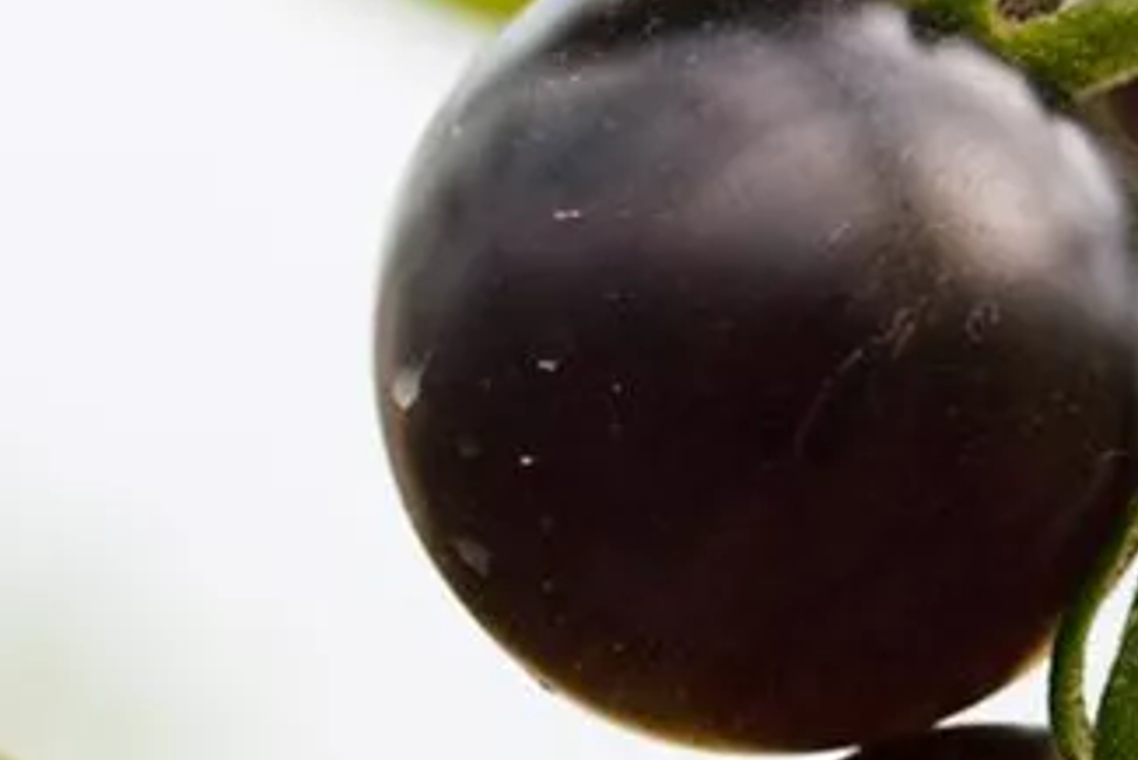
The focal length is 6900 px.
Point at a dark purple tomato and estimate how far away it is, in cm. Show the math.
Position in the image: (768, 348)
Endpoints: (530, 12), (1006, 677)
Size in the image = √((1006 − 530)² + (677 − 12)²) = 818 px
Real size ≈ 3.3 cm
Depth = focal length × real size / size in the image = 6900 × 3.3 / 818 = 27.8 cm
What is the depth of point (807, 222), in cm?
27.8
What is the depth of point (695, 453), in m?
0.277
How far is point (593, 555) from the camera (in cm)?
27.9
